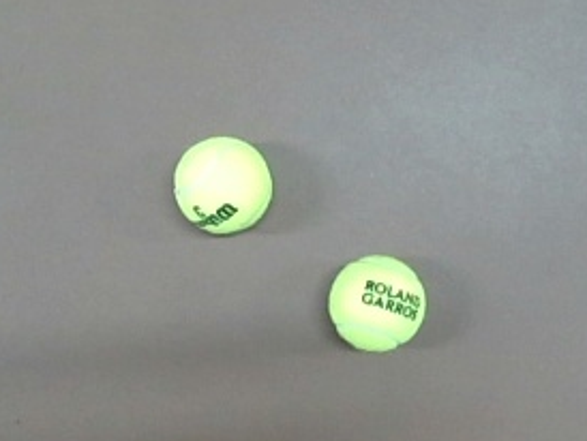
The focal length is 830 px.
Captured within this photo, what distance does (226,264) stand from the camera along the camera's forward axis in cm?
63.4

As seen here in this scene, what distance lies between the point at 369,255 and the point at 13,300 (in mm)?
278

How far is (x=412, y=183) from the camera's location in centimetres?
62.1

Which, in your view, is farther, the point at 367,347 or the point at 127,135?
the point at 127,135

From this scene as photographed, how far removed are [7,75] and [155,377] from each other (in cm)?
25.4

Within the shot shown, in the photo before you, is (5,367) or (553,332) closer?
(553,332)

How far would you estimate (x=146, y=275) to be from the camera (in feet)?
2.100

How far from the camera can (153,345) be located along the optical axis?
0.640 m

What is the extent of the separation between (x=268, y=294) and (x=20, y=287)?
19.4cm

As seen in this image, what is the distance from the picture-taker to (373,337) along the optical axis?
56.8cm

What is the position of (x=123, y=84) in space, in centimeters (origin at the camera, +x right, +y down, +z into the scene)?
(-12.6, -10.0, 64.0)

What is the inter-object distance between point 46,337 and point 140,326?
7.6 cm

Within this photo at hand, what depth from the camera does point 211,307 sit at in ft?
2.086

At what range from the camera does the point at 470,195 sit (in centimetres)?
61.7

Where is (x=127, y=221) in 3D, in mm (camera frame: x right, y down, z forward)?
(-126, 2, 641)

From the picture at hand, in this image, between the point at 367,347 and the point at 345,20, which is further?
the point at 345,20

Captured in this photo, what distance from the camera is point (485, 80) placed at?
61.5cm

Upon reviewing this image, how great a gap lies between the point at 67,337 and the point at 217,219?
0.166 m

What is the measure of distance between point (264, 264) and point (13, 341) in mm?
207

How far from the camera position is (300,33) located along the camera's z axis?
0.627 meters

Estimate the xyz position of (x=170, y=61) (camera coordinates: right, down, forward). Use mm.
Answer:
(-91, -116, 636)
